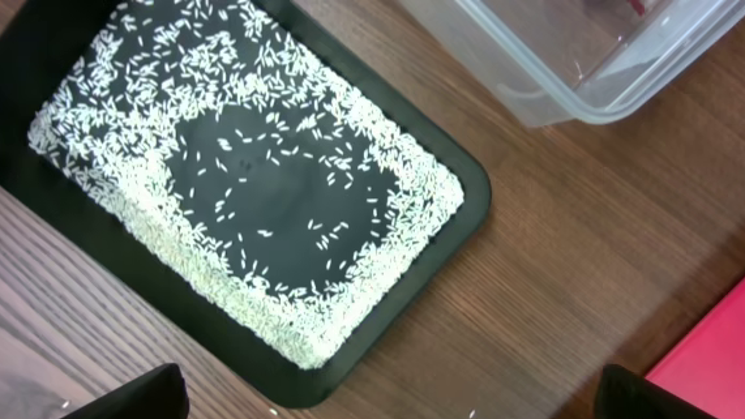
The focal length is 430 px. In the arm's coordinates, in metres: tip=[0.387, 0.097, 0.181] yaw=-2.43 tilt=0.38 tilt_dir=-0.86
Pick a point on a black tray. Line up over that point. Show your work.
Black tray: at (45, 41)
Spot straight below the gripper: (393, 265)
Gap right in the picture: about -0.211 m
Gap up in the picture: about 0.137 m
Picture right, in the arm's axes = (cos(yaw), sin(yaw)) = (cos(-2.43), sin(-2.43)) = (-0.757, -0.653)
Picture up, in the arm's axes = (-sin(yaw), cos(yaw)) = (0.653, -0.757)
Move = gap right * picture right + gap up * picture up = -0.211 * (-0.757, -0.653) + 0.137 * (0.653, -0.757) = (0.249, 0.034) m
New position = tip + move = (0.387, 0.097) + (0.249, 0.034) = (0.636, 0.131) m
Length of the move = sqrt(0.249^2 + 0.034^2) = 0.251 m
Lined up already (within 0.02 m)? 0.251 >= 0.02, so no
